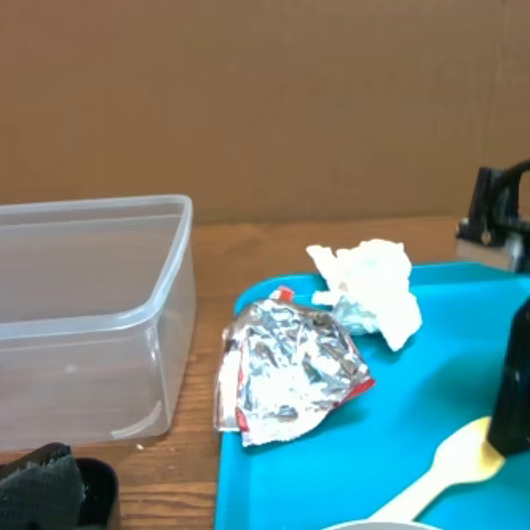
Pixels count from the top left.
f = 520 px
the crinkled silver-and-red foil wrapper L/R of the fingertips: left
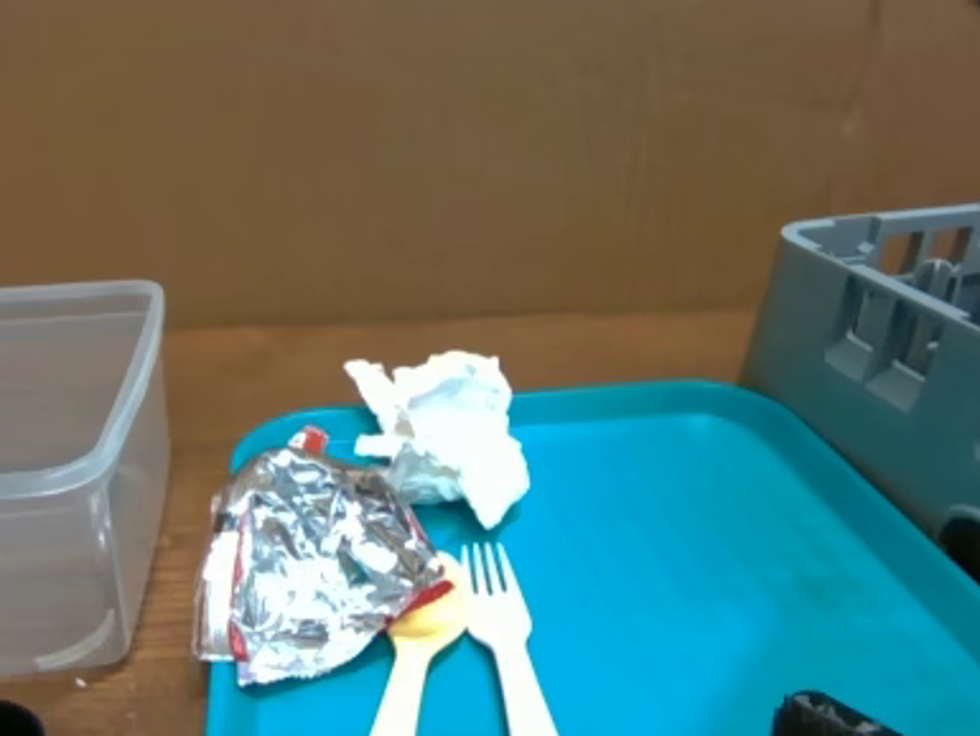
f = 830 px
the white napkin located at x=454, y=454 L/R of the fingertips: right
